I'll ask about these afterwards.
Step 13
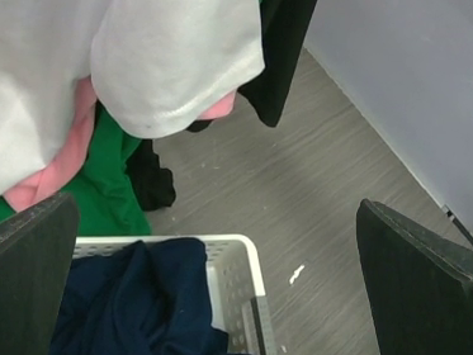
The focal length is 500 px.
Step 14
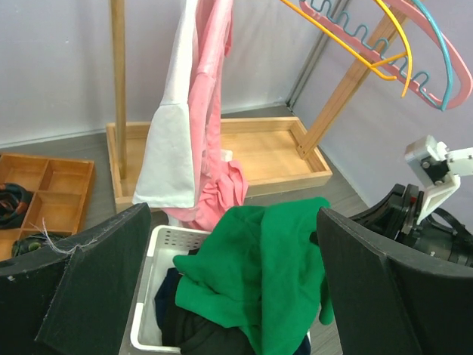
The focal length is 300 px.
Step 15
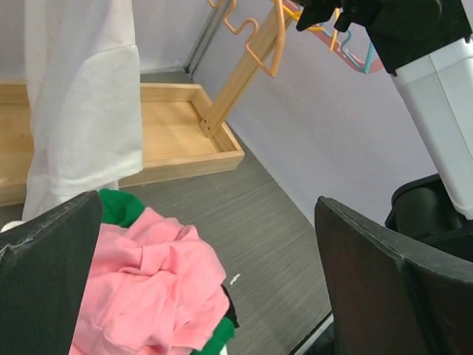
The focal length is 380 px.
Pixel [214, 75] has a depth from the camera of 104.8 centimetres.
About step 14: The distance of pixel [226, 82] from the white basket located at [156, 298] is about 62.0 centimetres.
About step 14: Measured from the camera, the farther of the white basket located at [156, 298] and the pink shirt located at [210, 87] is the white basket.
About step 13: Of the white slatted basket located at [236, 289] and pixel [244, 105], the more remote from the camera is pixel [244, 105].
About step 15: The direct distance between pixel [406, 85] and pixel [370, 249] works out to 23.6 centimetres.
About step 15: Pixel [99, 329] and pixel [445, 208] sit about 35.8 centimetres from each other.
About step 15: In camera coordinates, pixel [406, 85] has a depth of 29.7 centimetres.
